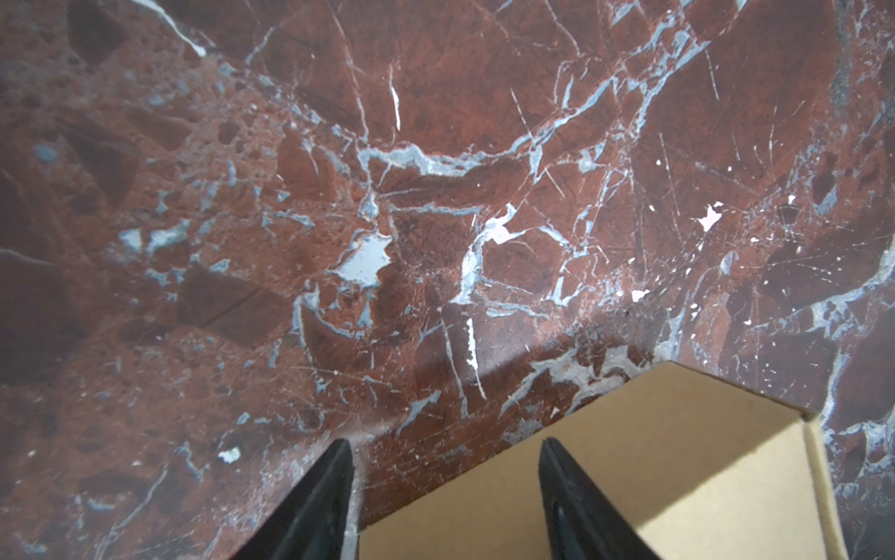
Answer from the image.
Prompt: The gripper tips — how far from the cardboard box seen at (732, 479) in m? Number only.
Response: 0.083

